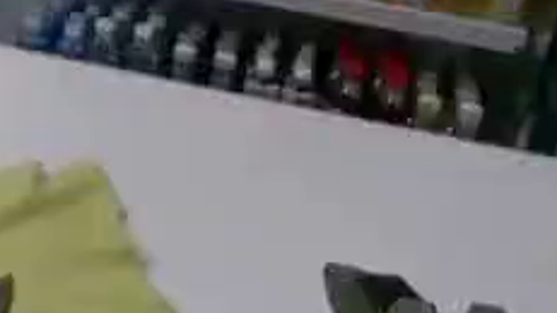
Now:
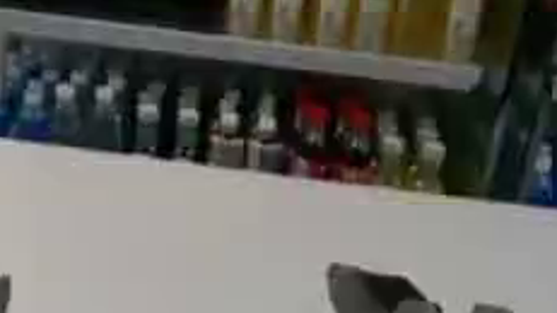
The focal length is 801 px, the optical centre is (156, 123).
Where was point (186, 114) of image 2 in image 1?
[223, 57]
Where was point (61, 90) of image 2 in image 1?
[101, 24]
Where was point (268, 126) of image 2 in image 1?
[305, 75]
